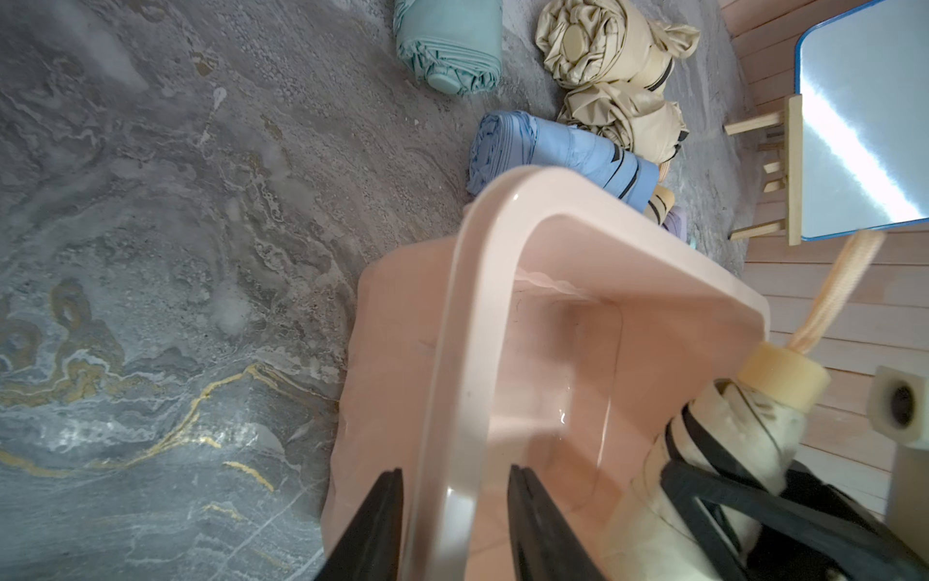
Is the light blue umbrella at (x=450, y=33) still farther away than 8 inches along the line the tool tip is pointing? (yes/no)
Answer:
No.
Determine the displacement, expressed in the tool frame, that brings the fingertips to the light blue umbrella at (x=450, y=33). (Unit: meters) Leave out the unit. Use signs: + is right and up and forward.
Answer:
-0.003, 0.129, 0.161
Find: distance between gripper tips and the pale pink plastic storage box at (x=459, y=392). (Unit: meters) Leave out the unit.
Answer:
0.031
